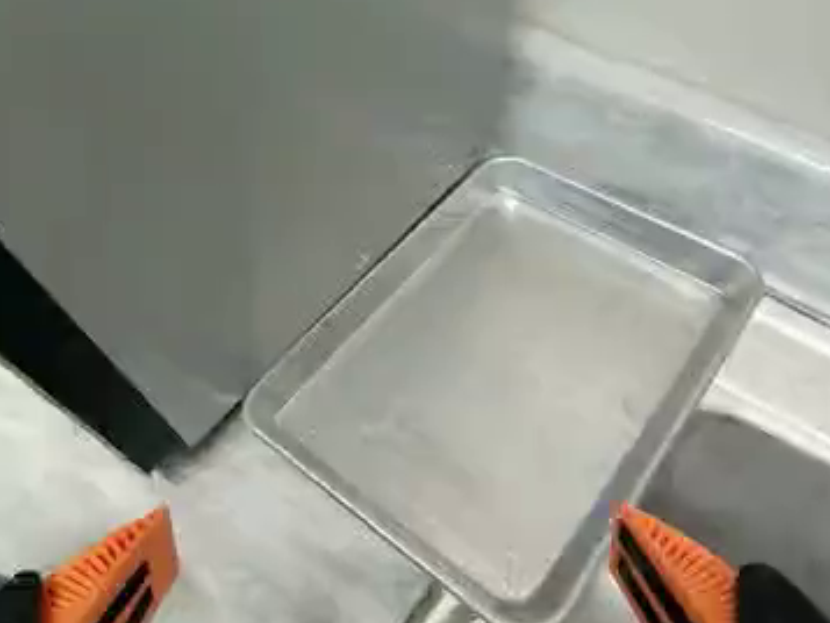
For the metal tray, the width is 234 mm.
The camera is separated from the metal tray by 393 mm.
